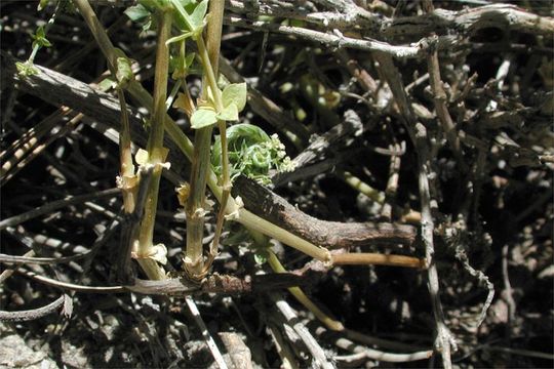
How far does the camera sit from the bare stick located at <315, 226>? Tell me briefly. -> About 38.0 centimeters from the camera.
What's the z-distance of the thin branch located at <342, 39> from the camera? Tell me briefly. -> Roughly 35.8 centimeters from the viewpoint.
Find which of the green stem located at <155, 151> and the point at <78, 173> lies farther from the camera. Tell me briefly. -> Farther: the point at <78, 173>
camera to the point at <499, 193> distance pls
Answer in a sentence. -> It's about 45.7 centimeters away.
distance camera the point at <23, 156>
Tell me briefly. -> Approximately 40.6 centimeters.
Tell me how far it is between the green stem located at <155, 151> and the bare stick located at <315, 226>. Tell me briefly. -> Straight line: 8.5 centimeters.
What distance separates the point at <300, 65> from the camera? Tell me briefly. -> Approximately 44.4 centimeters.
